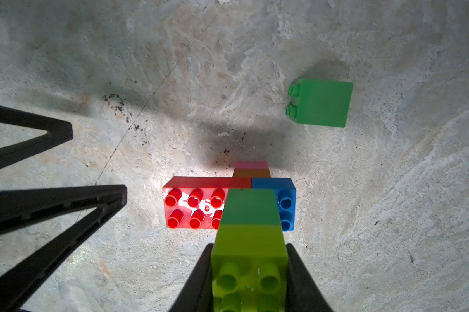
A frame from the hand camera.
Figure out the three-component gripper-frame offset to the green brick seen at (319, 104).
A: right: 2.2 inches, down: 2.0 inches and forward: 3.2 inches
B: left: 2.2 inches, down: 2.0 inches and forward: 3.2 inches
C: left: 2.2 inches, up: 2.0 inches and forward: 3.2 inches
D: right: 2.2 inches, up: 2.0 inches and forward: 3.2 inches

D: right: 2.2 inches, up: 2.0 inches and forward: 3.2 inches

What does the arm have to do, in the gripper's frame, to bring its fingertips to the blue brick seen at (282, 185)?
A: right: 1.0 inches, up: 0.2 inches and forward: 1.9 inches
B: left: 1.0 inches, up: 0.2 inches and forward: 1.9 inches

A: right: 1.0 inches, up: 0.2 inches and forward: 1.9 inches

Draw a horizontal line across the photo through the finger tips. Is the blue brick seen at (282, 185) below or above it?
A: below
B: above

B: above

